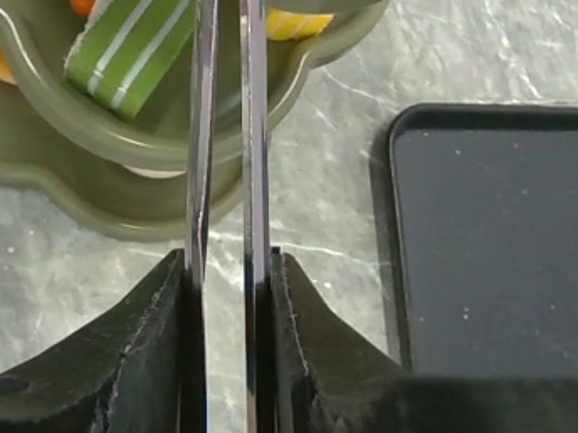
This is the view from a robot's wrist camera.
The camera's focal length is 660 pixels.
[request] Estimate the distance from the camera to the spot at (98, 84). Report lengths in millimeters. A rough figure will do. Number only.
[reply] 255
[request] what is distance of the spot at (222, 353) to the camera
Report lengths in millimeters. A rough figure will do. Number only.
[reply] 431
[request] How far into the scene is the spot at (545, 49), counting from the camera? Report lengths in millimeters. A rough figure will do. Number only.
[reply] 573
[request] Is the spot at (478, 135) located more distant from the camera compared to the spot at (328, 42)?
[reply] Yes
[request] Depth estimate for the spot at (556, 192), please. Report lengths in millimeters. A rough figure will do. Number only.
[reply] 556
